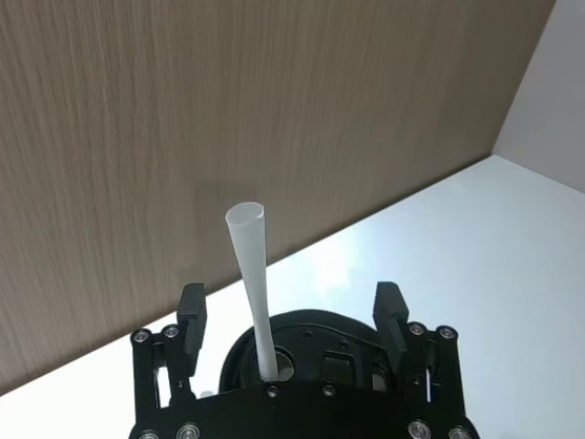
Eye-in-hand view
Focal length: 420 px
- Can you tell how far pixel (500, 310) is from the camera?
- Depth: 39.5 centimeters.
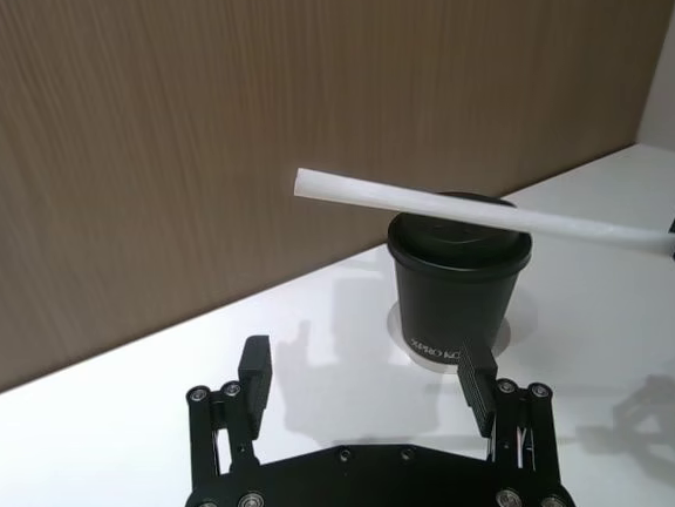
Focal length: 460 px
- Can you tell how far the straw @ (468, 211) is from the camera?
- Depth: 17.9 centimeters.
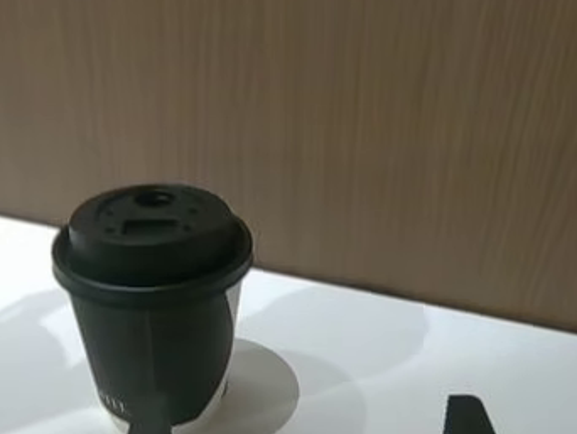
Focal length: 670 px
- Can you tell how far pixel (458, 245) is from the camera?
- Depth: 41.8 centimeters.
